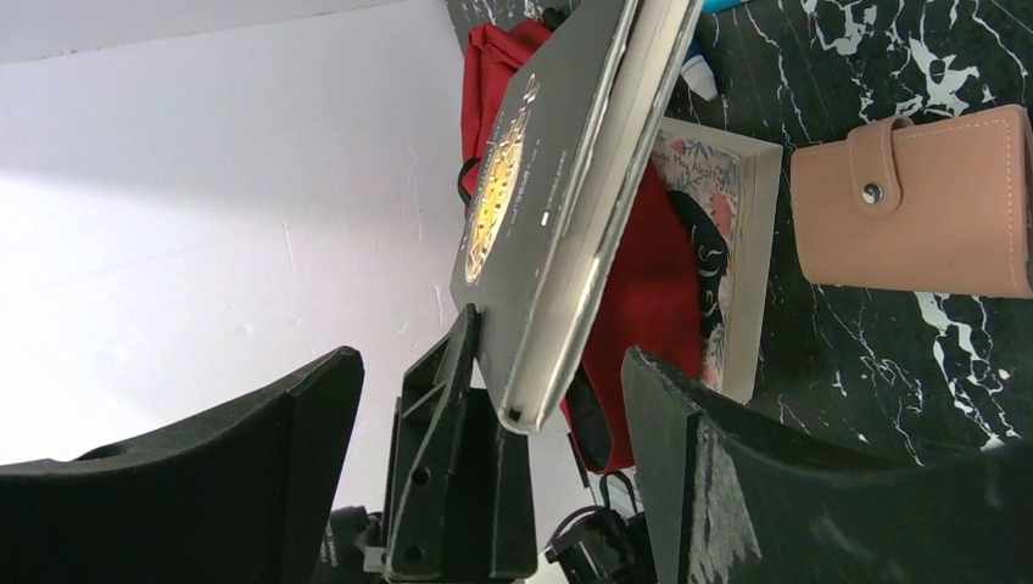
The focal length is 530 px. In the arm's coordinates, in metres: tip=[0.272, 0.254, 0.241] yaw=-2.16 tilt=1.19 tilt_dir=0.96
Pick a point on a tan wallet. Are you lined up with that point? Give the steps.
Tan wallet: at (913, 219)
Where the gripper would land, going straight down: (988, 192)
Error right in the picture ≈ -0.015 m
Error up in the picture ≈ -0.026 m
Picture right, in the arm's axes = (cos(yaw), sin(yaw)) = (cos(-2.16), sin(-2.16)) = (-0.556, -0.831)
Picture up, in the arm's axes = (-sin(yaw), cos(yaw)) = (0.831, -0.556)
Move = error right · picture right + error up · picture up = -0.015 · (-0.556, -0.831) + (-0.026) · (0.831, -0.556) = (-0.013, 0.027) m
Target = tip + move = (0.272, 0.254) + (-0.013, 0.027) = (0.259, 0.281) m
Distance to move = √((-0.013)² + 0.027²) = 0.030 m
Lined up (within 0.02 m)? 0.030 ≥ 0.02, so no
